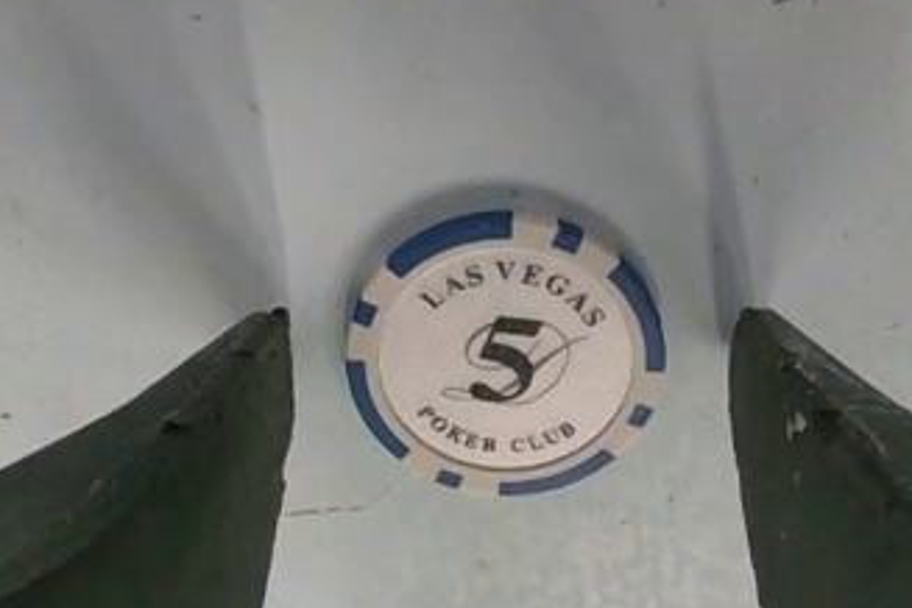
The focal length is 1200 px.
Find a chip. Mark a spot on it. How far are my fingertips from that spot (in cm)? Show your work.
Where the fingertips would meet: pixel (508, 345), depth ≈ 14.9 cm
Chip: pixel (508, 350), depth ≈ 15.0 cm
Forward = object depth − fingertip depth = 15.0 − 14.9 = 0.1 cm
Right of the fingertips ≈ 0.0 cm
Down from the fingertips ≈ 0.1 cm
Distance = √(forward² + right² + down²) = √(0.1² + 0.0² + 0.1²) = 0.1 cm
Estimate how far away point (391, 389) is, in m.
0.152
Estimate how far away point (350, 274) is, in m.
0.148
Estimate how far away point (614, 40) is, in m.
0.137
